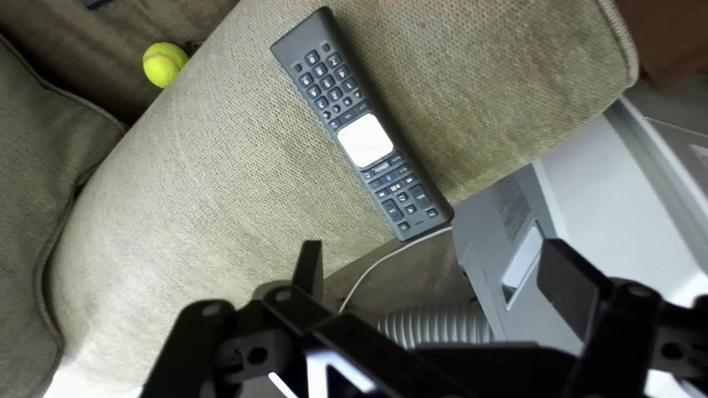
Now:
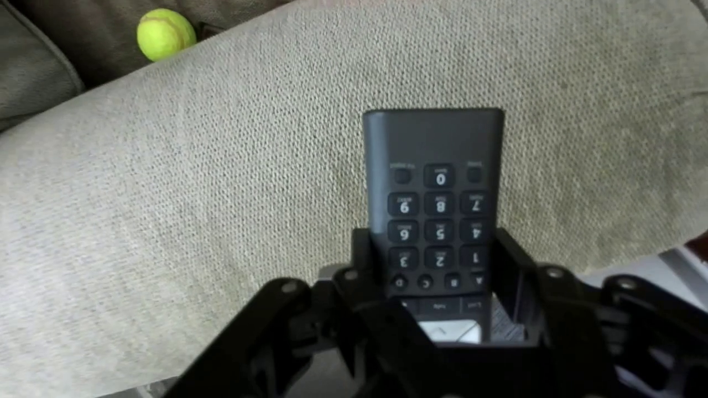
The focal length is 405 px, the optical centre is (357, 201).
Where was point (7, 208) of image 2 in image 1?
[105, 234]
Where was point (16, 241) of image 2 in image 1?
[118, 254]
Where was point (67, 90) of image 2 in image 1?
[115, 135]
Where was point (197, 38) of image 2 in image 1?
[188, 57]
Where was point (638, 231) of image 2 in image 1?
[541, 118]
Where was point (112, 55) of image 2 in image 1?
[138, 92]
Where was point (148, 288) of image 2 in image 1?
[203, 263]
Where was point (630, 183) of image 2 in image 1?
[510, 83]
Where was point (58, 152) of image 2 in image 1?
[119, 187]
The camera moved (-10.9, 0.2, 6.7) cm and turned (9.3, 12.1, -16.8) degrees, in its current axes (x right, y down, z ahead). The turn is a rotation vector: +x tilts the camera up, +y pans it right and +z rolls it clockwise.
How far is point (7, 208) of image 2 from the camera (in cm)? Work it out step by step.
Match in image 1: (105, 234)
Lens distortion: small
Without the rotation = (105, 234) rotated by (-9.3, -12.1, 16.8) degrees = (-47, 209)
Parallax in x = -47 − 7 = -54 px
Pixels from centre = -47 − 357 = -404 px
Depth = (focal length × move right − pixels from centre × move ahead) ÷ parallax = (405 × (-10.9) − (-404) × 6.7) ÷ (-54) = (-4414.5 − (-2706.8)) ÷ (-54) = -1707.7 ÷ (-54) = 31.6 cm
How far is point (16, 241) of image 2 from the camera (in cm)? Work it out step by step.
Match in image 1: (118, 254)
Lens distortion: small
Without the rotation = (118, 254) rotated by (-9.3, -12.1, 16.8) degrees = (-40, 236)
Parallax in x = -40 − 16 = -56 px
Pixels from centre = -40 − 357 = -397 px
Depth = (focal length × move right − pixels from centre × move ahead) ÷ parallax = (405 × (-10.9) − (-397) × 6.7) ÷ (-56) = (-4414.5 − (-2659.9)) ÷ (-56) = -1754.6 ÷ (-56) = 31.3 cm
